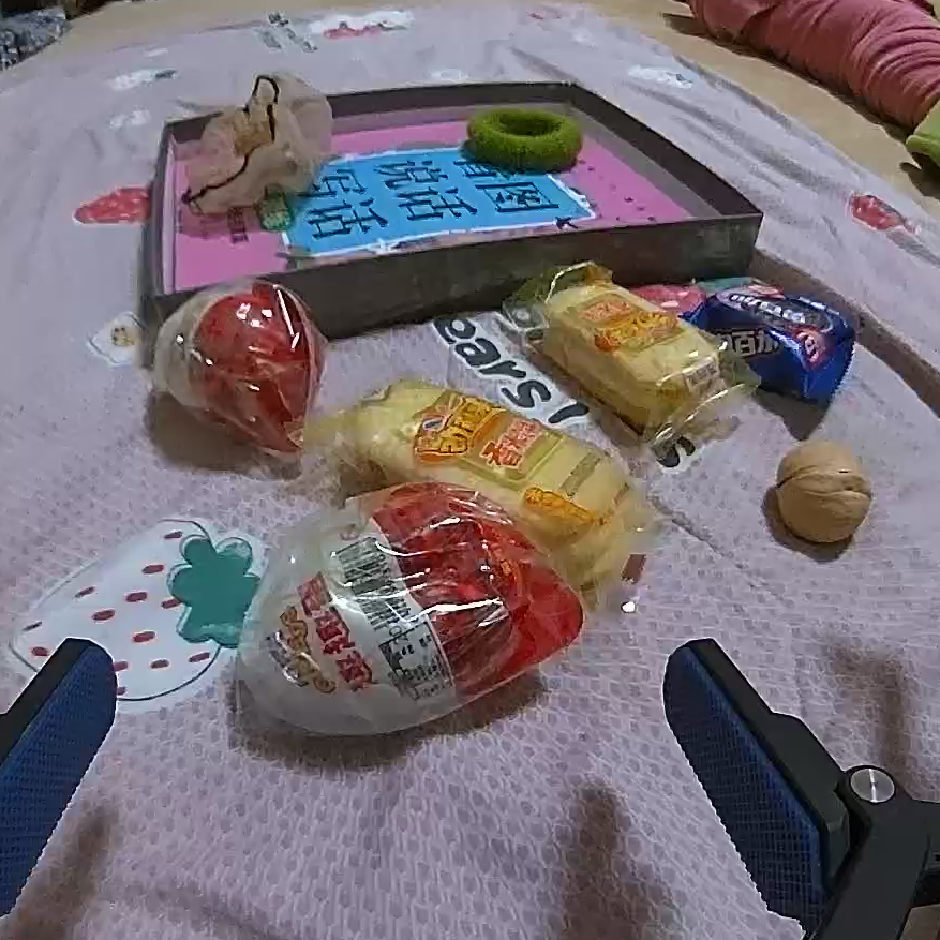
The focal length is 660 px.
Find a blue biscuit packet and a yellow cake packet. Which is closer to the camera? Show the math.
Blue biscuit packet: at (780, 338), depth ≈ 21.8 cm
Yellow cake packet: at (492, 460), depth ≈ 17.7 cm
Comparison: 17.7 < 21.8
Answer: yellow cake packet
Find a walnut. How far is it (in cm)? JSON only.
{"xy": [822, 492], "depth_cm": 17.1}
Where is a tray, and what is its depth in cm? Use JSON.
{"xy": [460, 278], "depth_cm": 27.3}
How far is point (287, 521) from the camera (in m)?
0.196
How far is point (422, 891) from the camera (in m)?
0.119
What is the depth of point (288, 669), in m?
0.132
